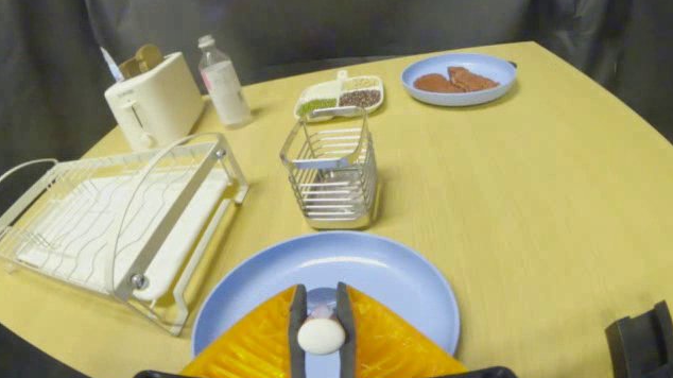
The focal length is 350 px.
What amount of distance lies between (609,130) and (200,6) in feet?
3.340

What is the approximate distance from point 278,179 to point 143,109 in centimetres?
31.7

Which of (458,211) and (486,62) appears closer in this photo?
(458,211)

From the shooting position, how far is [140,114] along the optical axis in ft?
1.811

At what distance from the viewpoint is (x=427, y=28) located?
2.416 ft

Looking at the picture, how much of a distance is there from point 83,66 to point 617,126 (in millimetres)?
1366

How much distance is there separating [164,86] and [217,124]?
0.141 meters

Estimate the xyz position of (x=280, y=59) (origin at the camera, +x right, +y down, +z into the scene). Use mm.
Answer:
(-154, -406, 890)

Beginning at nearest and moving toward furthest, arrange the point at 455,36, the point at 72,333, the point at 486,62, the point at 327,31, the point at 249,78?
1. the point at 72,333
2. the point at 486,62
3. the point at 455,36
4. the point at 327,31
5. the point at 249,78

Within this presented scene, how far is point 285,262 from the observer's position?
32.7 cm

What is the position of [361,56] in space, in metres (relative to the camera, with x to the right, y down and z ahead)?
(0.067, -0.389, 0.837)

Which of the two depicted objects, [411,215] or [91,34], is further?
[91,34]

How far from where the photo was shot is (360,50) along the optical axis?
824 millimetres

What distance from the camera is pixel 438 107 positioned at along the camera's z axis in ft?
1.660

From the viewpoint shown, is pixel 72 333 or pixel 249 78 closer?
pixel 72 333

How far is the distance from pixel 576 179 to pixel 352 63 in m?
0.683

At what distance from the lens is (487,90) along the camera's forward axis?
0.452 meters

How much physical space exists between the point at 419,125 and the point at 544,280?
12.05 inches

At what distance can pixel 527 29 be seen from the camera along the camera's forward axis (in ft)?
2.123

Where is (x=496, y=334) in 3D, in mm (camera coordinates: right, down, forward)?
(132, 143, 245)

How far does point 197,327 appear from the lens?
0.863 feet

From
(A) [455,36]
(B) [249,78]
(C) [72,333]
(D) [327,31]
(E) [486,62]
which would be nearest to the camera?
(C) [72,333]

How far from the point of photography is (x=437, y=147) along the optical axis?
1.441ft
